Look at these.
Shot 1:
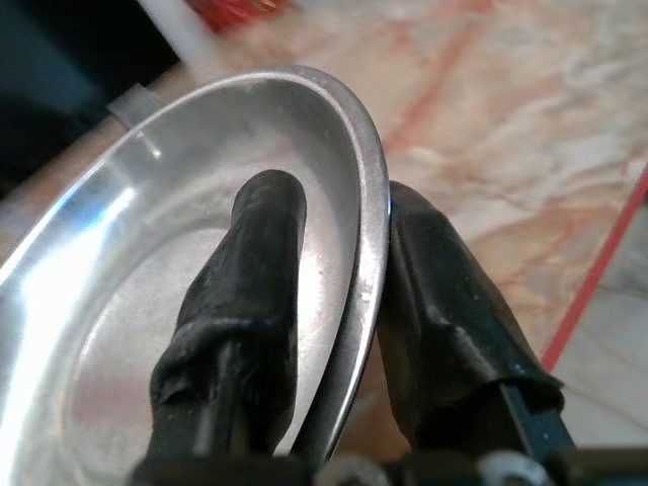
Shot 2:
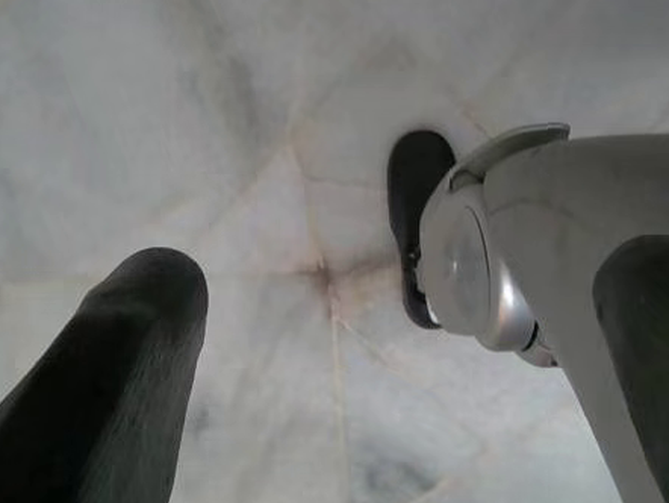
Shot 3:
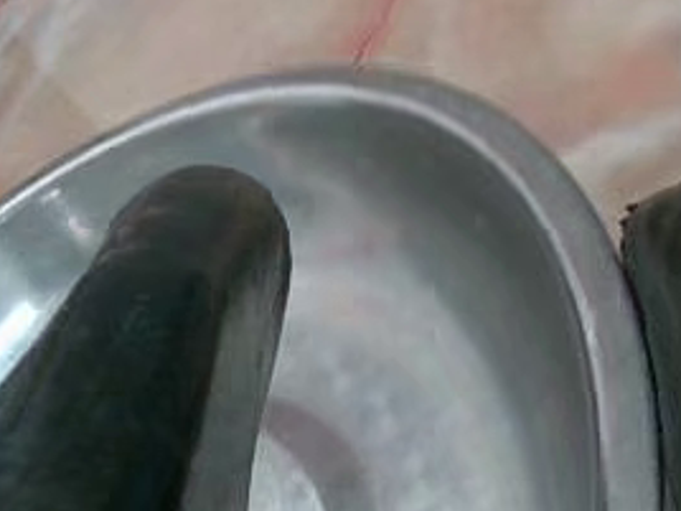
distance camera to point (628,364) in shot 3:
98 mm
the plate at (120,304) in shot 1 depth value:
181 mm
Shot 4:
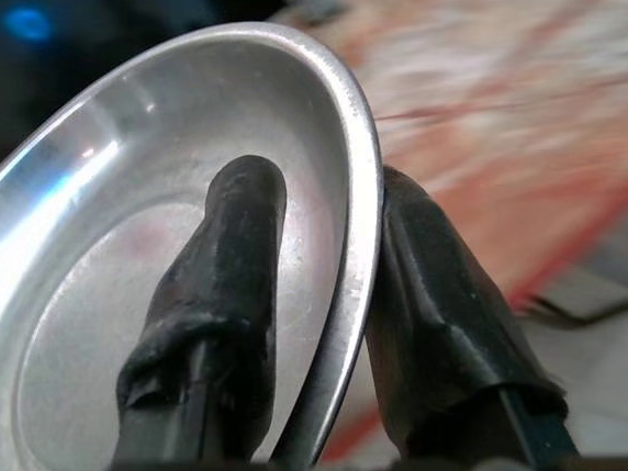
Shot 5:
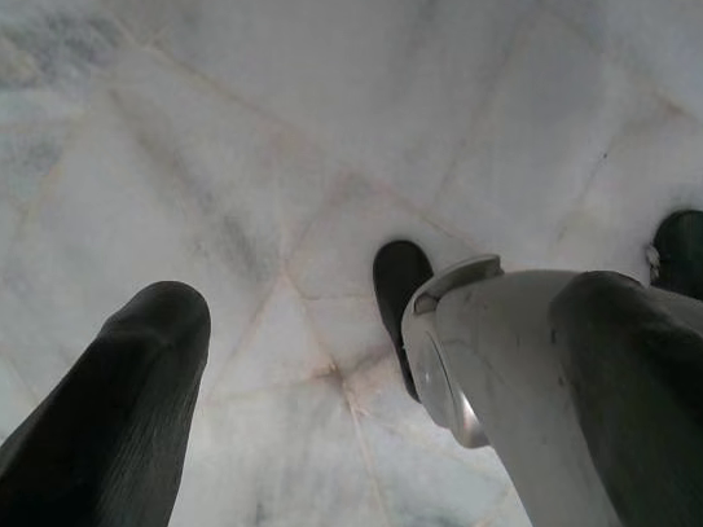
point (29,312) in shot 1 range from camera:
182 mm
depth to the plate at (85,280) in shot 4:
172 mm
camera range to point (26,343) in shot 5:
619 mm
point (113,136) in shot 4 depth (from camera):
183 mm
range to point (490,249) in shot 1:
166 mm
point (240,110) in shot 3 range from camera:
187 mm
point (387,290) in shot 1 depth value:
69 mm
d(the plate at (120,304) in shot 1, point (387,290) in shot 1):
152 mm
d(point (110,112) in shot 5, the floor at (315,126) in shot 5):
230 mm
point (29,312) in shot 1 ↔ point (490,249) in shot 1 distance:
202 mm
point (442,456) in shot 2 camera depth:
624 mm
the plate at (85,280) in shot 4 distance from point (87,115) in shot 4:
69 mm
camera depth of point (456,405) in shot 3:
147 mm
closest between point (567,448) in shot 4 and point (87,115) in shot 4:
point (567,448) in shot 4
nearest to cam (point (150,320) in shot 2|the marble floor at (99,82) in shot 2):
point (150,320) in shot 2
